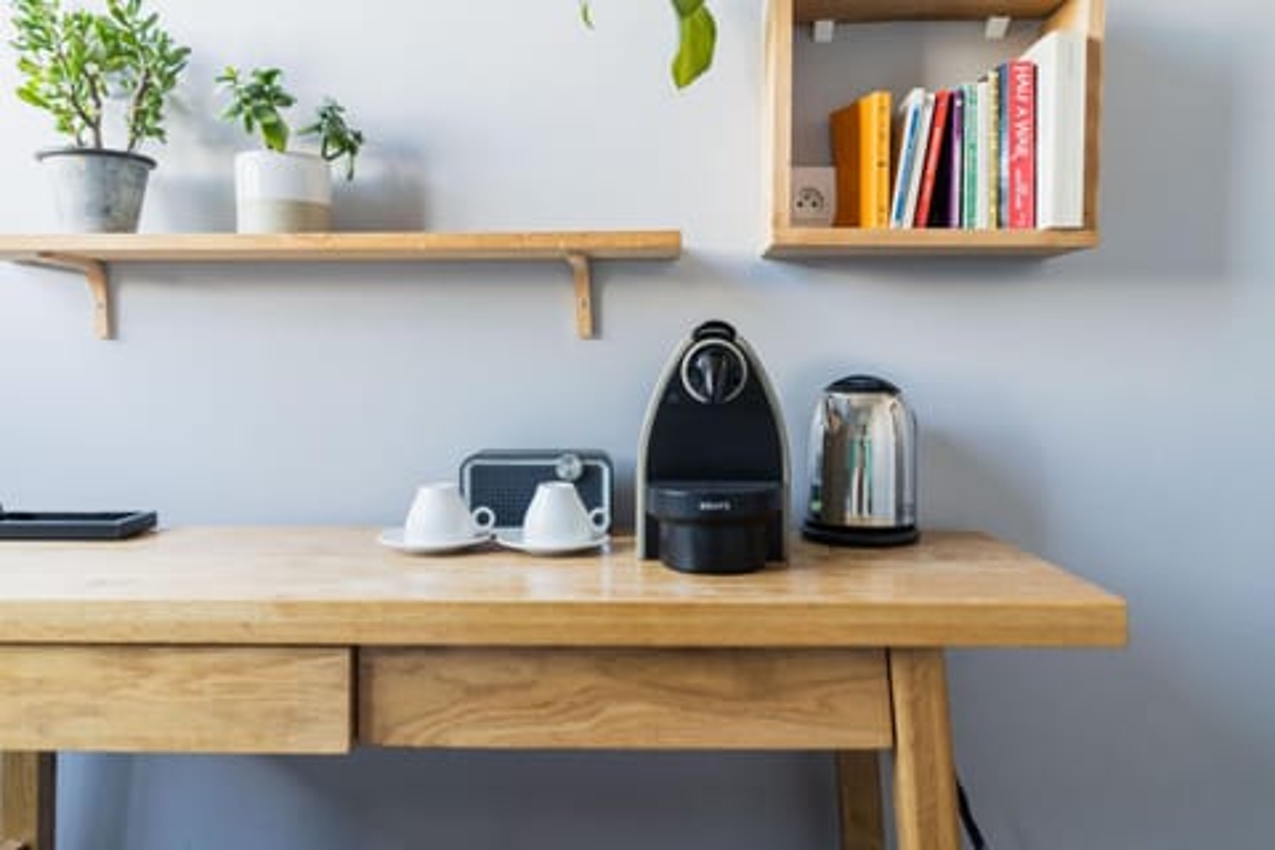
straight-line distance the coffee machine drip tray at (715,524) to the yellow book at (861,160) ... 0.56 m
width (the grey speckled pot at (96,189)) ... 0.15 m
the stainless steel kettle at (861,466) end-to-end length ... 0.22 m
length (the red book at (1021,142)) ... 0.21 m
